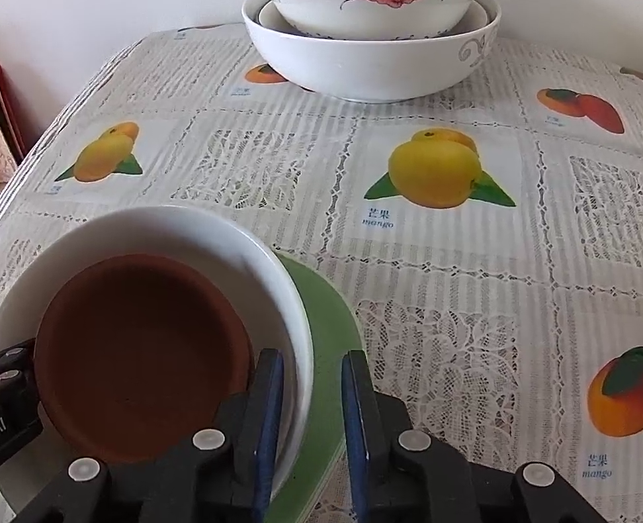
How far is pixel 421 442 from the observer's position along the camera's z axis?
78mm

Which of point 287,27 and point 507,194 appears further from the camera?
point 287,27

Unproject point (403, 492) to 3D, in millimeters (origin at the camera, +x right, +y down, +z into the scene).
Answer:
(16, 45, 69)

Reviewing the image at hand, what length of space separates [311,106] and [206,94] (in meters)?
0.095

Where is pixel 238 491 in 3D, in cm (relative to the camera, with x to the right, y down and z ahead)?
(-1.6, 4.4, 6.8)

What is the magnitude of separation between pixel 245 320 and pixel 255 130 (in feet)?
0.596

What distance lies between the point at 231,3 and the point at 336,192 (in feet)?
1.021

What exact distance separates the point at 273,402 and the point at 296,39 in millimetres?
207

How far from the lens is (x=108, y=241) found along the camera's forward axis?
0.453 ft

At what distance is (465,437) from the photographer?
15.5 cm

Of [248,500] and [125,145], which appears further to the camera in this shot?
[125,145]

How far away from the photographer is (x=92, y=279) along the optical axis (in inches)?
4.94

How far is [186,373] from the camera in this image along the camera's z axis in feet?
0.414

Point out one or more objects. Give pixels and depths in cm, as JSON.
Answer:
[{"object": "large white bowl", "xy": [366, 60], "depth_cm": 22.2}]

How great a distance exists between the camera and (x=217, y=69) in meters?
0.335

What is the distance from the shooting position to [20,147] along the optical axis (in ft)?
1.808

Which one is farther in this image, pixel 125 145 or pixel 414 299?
pixel 125 145

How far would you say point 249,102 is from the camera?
29.7 centimetres
